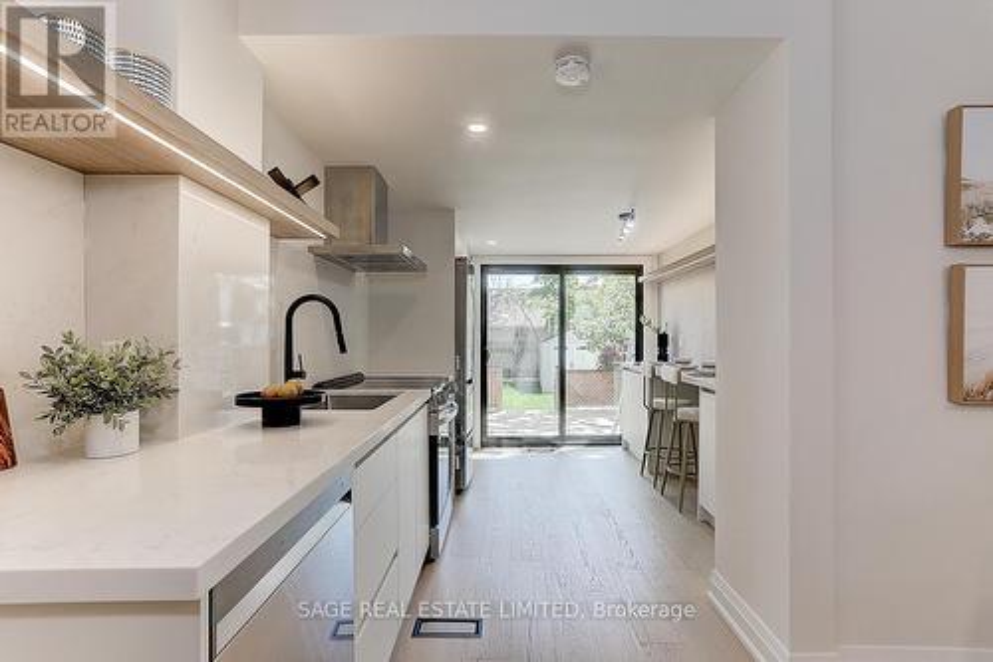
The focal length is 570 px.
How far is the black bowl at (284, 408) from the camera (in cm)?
187.9
